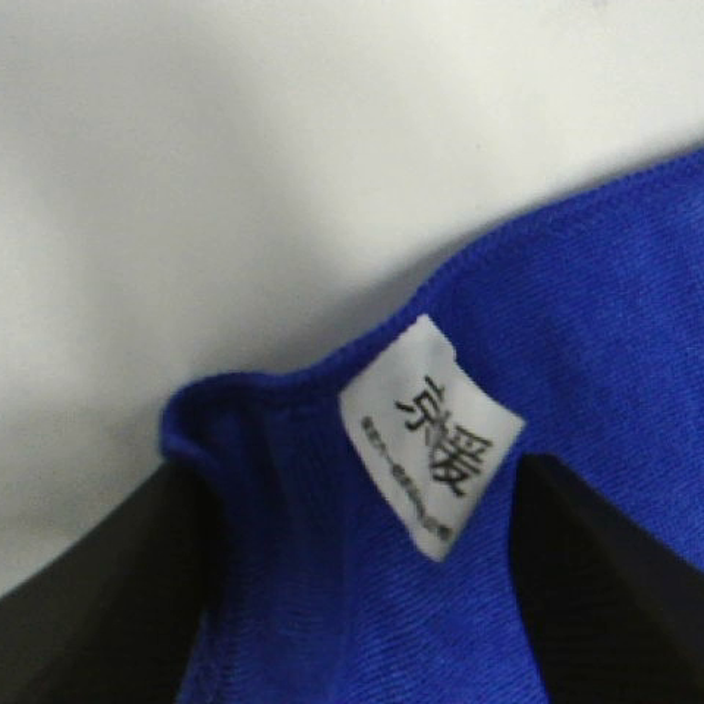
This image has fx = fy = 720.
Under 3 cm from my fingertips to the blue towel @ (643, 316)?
nope
